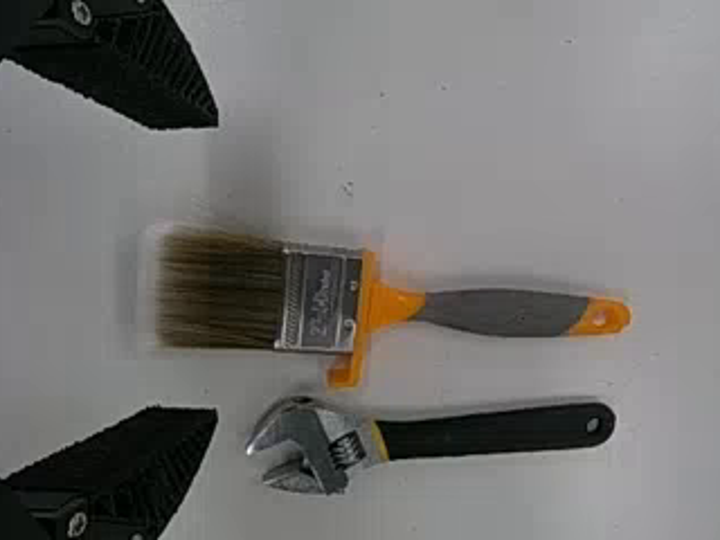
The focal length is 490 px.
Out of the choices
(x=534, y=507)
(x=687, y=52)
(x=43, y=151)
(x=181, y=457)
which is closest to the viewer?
(x=181, y=457)

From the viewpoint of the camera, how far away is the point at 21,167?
0.682ft

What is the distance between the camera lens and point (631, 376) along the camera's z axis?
0.261 metres

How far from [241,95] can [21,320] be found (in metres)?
0.135

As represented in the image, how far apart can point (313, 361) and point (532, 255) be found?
0.120 m

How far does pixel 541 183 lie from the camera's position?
9.22 inches

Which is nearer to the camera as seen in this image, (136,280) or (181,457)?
(181,457)

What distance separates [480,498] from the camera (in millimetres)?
263

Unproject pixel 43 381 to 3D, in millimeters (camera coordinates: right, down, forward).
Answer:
(-139, 49, 225)

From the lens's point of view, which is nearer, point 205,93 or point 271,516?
point 205,93

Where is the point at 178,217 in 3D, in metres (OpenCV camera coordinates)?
(-0.078, -0.023, 0.218)

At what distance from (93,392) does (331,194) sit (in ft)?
0.458

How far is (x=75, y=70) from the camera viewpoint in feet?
0.519

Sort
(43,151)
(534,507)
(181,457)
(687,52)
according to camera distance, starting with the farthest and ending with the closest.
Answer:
(534,507)
(687,52)
(43,151)
(181,457)

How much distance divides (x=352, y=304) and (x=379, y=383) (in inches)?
1.97

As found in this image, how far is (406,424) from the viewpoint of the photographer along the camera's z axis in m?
0.243

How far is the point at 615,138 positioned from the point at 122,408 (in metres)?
0.269

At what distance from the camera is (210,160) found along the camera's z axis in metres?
0.216

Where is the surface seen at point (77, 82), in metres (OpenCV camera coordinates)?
(-0.091, -0.061, 0.165)

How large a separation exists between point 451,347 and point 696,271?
5.68 inches

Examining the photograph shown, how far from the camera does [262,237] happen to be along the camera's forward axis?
22.4 cm

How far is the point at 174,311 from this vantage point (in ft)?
0.699

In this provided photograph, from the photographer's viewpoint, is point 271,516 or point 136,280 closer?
point 136,280
